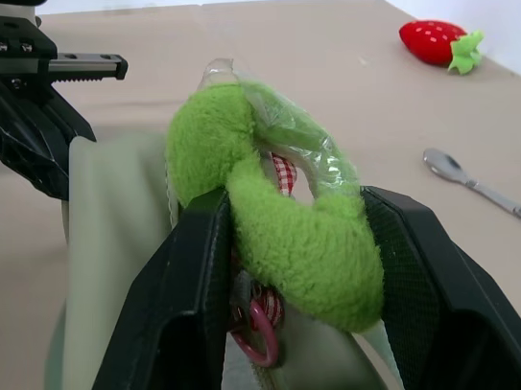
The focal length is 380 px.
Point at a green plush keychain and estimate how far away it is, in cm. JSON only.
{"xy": [315, 251], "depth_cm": 7.2}
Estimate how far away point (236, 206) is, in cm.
8.5
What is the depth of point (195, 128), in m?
0.089
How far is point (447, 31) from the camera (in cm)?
54.6
